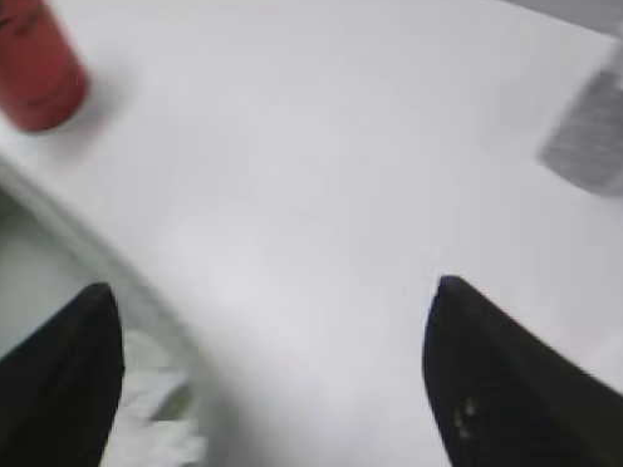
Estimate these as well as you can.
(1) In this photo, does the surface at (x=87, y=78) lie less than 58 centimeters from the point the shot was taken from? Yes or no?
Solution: yes
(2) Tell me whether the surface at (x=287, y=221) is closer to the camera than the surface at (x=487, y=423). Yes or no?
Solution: no
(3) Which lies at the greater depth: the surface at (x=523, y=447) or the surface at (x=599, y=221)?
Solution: The surface at (x=599, y=221) is further.
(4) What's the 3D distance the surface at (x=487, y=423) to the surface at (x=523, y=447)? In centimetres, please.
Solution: Somewhere around 1.2 centimeters.
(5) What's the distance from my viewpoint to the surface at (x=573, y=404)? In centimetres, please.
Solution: The depth is 8.0 centimeters.
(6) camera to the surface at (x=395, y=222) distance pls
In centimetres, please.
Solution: Close to 31.0 centimeters.
